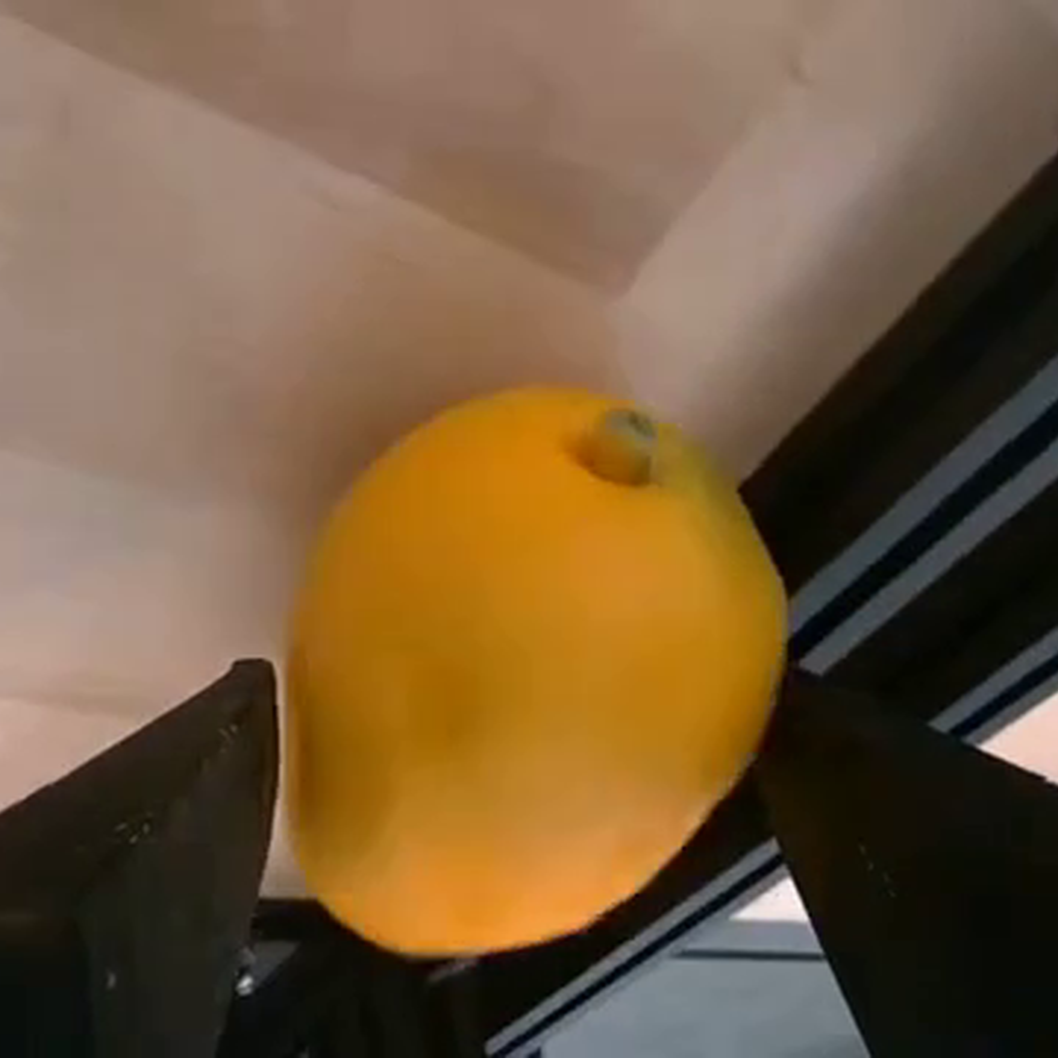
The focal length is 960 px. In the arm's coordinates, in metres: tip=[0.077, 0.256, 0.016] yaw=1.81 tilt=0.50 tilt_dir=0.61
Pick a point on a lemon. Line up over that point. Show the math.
Lemon: pixel (533, 677)
Going straight down, the gripper lands at: (529, 702)
Error right in the picture ≈ -0.003 m
Error up in the picture ≈ 0.018 m
Picture right, in the arm's axes = (cos(yaw), sin(yaw)) = (cos(1.81), sin(1.81)) = (-0.237, 0.972)
Picture up, in the arm's axes = (-sin(yaw), cos(yaw)) = (-0.972, -0.237)
Move = error right · picture right + error up · picture up = -0.003 · (-0.237, 0.972) + 0.018 · (-0.972, -0.237) = (-0.017, -0.007) m
Target = tip + move = (0.077, 0.256) + (-0.017, -0.007) = (0.060, 0.249) m
Length of the move = √((-0.017)² + (-0.007)²) = 0.018 m
Lined up before moving (within 0.02 m)? 0.018 < 0.02, so yes
